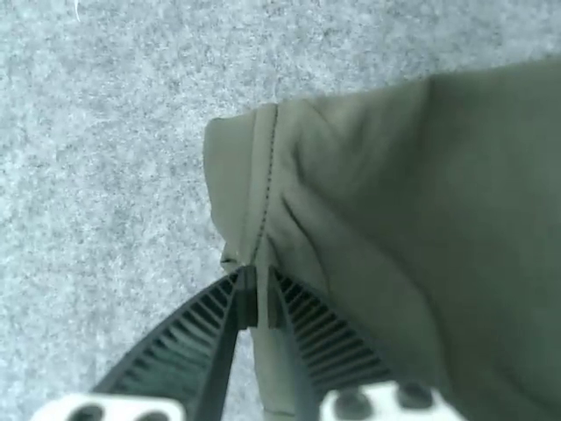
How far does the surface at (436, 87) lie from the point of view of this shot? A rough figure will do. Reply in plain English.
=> Around 6 inches.
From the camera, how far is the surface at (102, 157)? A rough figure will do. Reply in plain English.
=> I'd say 7 inches.
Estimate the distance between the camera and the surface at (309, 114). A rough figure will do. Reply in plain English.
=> The depth is 6 inches.
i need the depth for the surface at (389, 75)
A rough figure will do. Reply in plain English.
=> It's about 7 inches away.
